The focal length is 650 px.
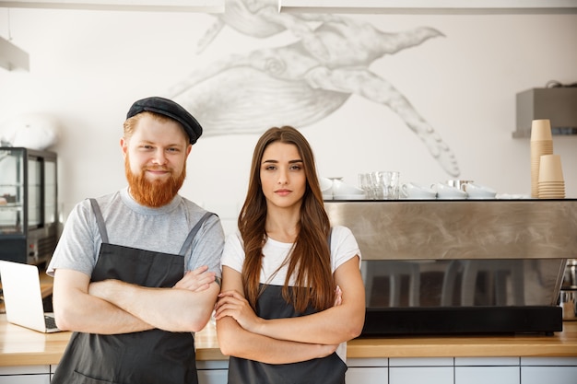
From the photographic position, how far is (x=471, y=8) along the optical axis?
2180mm

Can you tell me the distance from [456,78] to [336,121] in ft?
3.12

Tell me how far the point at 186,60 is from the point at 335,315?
329cm

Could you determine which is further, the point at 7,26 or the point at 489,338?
the point at 7,26

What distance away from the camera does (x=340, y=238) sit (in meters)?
1.94

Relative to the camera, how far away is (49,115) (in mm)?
4656

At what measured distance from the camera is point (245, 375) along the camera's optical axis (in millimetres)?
1867

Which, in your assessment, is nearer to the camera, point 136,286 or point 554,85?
point 136,286

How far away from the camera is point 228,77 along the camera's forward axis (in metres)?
4.70

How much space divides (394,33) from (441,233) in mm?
2781

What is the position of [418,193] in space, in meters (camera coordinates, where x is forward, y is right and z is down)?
(2.42, 0.49, 0.01)

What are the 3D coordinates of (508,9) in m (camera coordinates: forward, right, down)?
(2.19, 0.74, -0.62)

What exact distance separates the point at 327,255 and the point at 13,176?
3111 millimetres

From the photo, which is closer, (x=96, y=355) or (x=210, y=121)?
(x=96, y=355)

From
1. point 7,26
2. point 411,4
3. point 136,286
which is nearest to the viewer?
point 136,286

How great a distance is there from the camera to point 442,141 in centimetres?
480

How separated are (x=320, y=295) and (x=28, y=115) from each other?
11.3 ft

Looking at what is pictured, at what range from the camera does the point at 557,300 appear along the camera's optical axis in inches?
93.9

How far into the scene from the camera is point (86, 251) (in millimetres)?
1815

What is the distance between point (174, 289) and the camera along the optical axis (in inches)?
70.9

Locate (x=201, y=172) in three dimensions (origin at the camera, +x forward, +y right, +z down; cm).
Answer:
(471, -63, -14)

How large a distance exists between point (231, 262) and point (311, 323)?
0.30 m

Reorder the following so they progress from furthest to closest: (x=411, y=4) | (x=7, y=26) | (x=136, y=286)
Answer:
(x=7, y=26) > (x=411, y=4) > (x=136, y=286)
